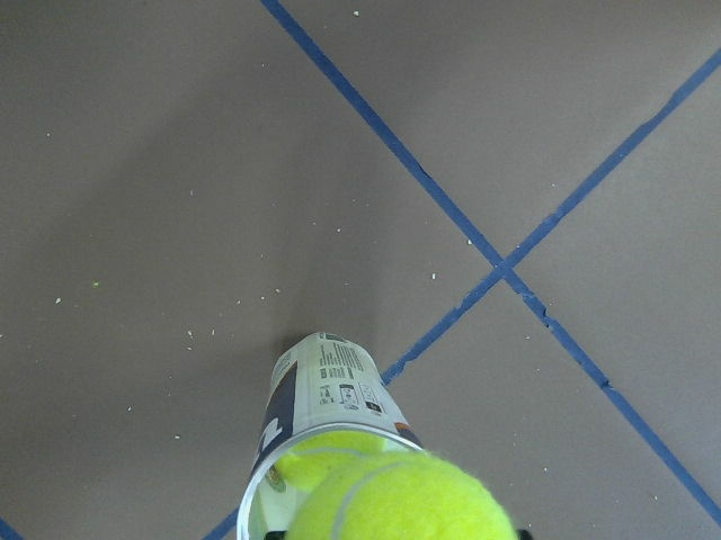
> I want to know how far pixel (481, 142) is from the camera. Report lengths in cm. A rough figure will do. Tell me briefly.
The distance between the lens and pixel (481, 142) is 39 cm.
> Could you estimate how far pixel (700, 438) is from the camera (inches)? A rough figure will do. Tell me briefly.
Along the camera's viewing axis, pixel (700, 438) is 17 in out.
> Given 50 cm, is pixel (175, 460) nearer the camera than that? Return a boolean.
True
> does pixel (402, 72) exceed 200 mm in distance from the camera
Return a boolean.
True
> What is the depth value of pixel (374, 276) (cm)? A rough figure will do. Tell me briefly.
From where the picture was taken, pixel (374, 276) is about 39 cm away.
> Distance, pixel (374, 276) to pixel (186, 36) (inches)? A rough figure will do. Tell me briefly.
In the real scene, pixel (374, 276) and pixel (186, 36) are separated by 9 in, point to point.
